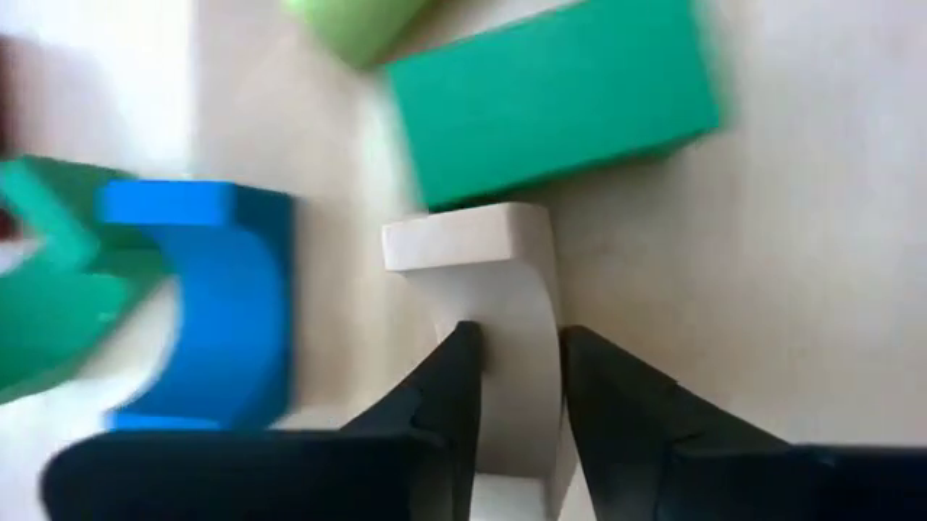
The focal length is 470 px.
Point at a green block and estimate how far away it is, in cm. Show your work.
Location: (571, 91)
Opposite edges: (407, 133), (702, 55)
Apparent span = √((702 - 407)² + (133 - 55)²) = 305 px
True span ≈ 5.0 cm
Distance from the camera = focal length × true span / apparent span = 470 × 5.0 / 305 = 7.7 cm
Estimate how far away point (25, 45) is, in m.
0.12
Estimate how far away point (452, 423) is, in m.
0.06
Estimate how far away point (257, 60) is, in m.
0.12
